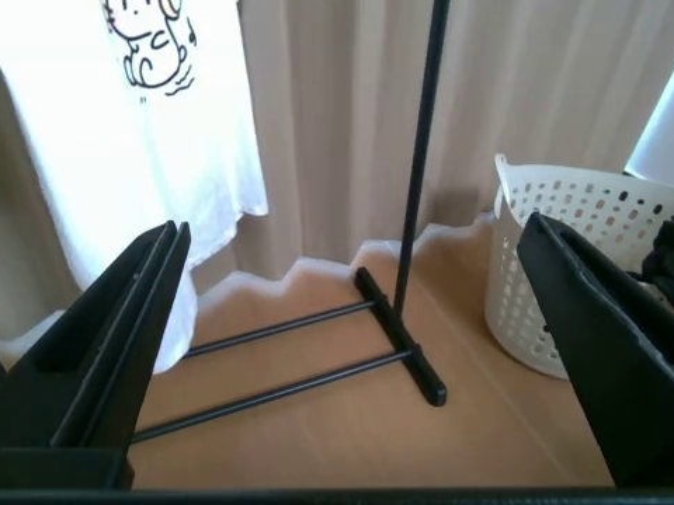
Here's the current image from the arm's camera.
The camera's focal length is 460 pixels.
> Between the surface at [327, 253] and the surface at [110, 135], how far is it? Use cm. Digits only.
85.6
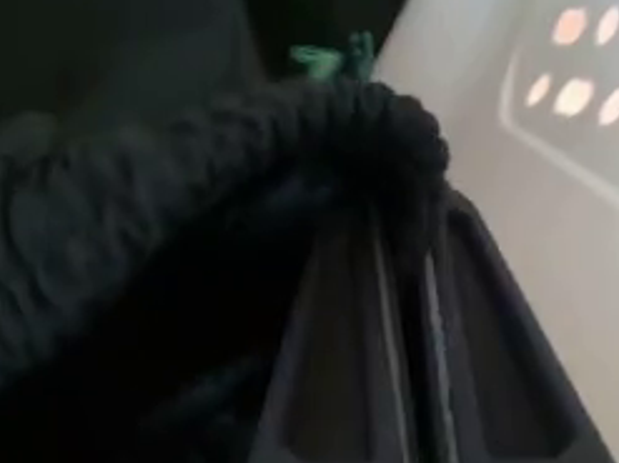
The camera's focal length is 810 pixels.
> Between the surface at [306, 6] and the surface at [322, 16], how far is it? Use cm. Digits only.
0.9
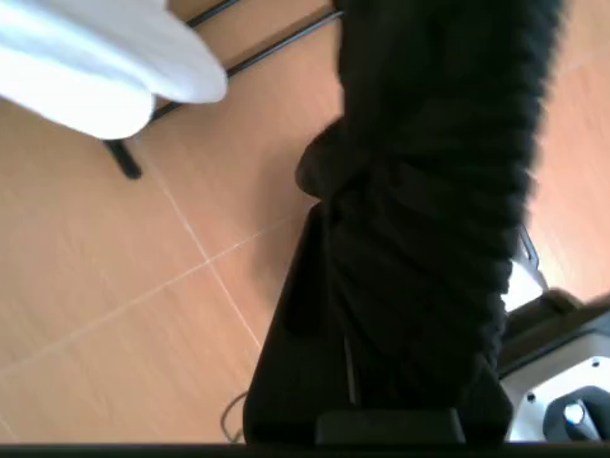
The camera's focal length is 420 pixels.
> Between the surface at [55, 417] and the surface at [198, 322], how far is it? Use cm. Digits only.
53.8
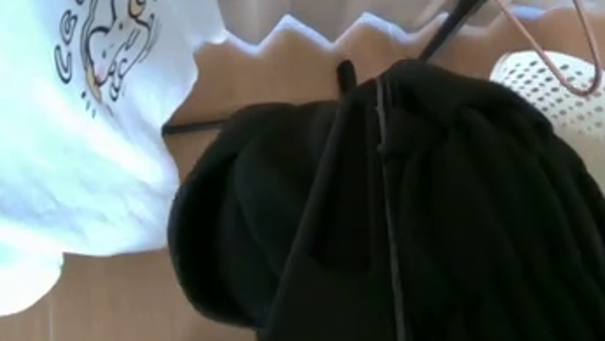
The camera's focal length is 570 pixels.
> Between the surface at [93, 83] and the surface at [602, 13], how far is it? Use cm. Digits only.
145.6
